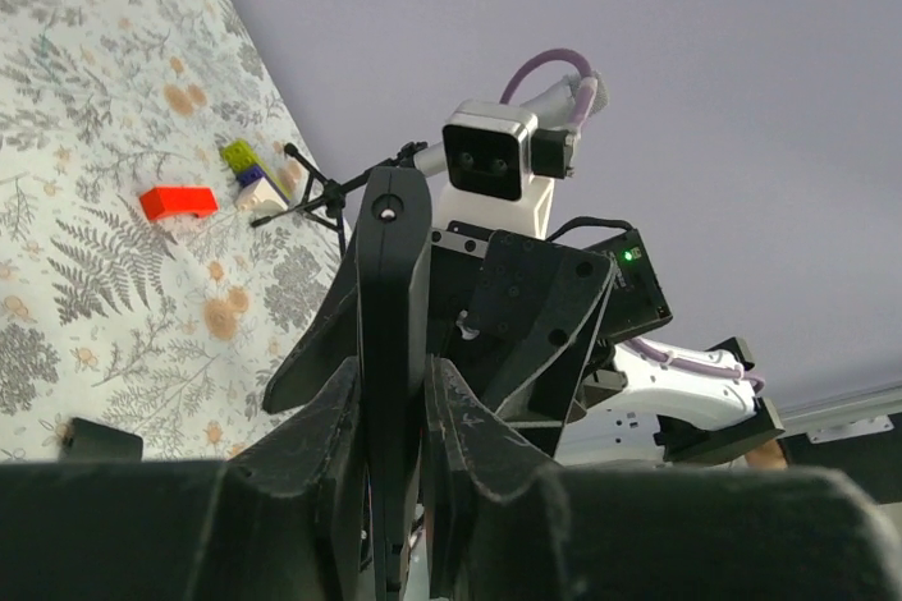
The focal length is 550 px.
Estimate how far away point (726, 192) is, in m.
0.747
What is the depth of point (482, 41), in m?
0.761
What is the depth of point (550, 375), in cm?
24.8
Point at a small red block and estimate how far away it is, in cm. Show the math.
Position in the image: (170, 201)
Edges: (141, 204), (214, 199)
Size in pixels = √((214 - 141)² + (204 - 199)²) = 73 px
Physical size ≈ 7.3 cm
Depth = focal length × physical size / size in pixels = 550 × 7.3 / 73 = 55.0 cm
